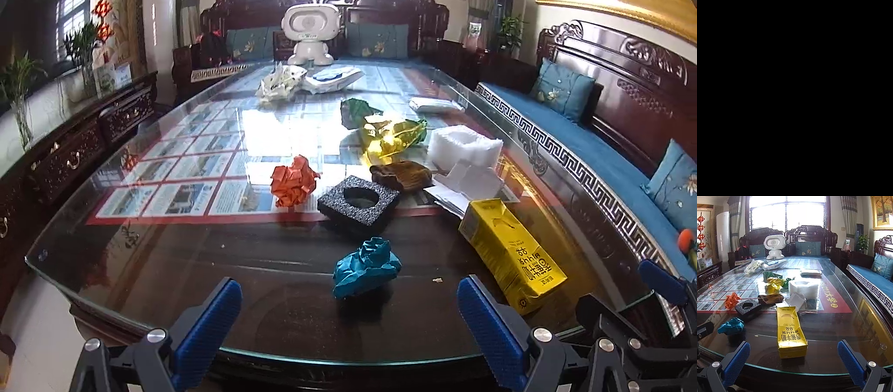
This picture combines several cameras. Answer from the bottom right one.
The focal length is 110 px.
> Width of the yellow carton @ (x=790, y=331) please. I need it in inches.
1.8 in
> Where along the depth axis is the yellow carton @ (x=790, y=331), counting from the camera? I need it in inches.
8.0 in
